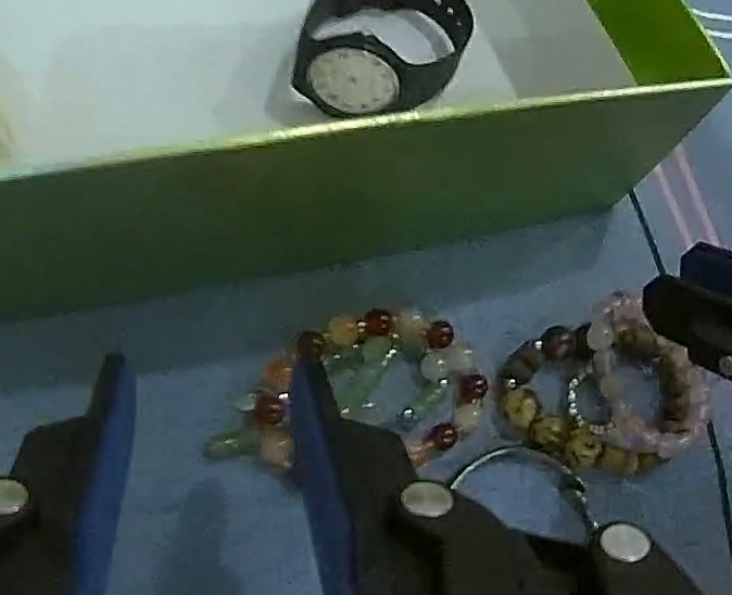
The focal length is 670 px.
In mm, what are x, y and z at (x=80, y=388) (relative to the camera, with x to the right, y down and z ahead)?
(-72, 25, 161)

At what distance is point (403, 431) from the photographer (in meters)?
0.182

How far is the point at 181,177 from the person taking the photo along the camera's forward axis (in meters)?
0.121

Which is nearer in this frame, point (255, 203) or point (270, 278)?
point (255, 203)

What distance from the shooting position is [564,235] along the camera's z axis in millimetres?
222

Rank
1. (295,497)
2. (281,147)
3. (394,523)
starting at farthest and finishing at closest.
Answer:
(295,497) → (281,147) → (394,523)

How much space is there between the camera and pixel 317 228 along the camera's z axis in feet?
0.540

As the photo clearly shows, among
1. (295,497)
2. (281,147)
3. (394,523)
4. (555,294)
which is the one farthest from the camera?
(555,294)

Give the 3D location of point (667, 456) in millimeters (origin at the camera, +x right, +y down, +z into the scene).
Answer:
(97, 52, 194)

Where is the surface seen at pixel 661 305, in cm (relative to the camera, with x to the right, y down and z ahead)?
(8.4, 0.5, 17.6)

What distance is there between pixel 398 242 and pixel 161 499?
96 millimetres

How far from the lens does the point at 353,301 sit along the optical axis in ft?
0.630

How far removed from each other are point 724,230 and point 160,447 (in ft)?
0.744

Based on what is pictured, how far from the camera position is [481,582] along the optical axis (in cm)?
7.1

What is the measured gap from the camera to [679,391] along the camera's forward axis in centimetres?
20.8

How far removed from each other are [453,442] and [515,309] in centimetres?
4.9

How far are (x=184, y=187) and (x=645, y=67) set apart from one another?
0.526 feet

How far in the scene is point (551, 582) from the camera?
77 mm

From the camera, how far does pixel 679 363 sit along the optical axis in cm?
21.0

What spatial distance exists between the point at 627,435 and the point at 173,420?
13.3cm

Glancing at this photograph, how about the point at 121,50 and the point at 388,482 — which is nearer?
the point at 388,482

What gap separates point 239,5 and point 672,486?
0.224 metres

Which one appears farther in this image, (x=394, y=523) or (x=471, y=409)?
(x=471, y=409)
